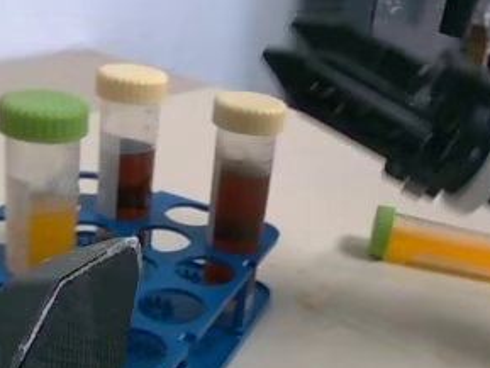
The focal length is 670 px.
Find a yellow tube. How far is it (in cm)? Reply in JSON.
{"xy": [453, 250], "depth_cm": 43.9}
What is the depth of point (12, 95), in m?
0.25
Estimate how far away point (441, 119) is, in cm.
29.8
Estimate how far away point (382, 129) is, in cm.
29.8
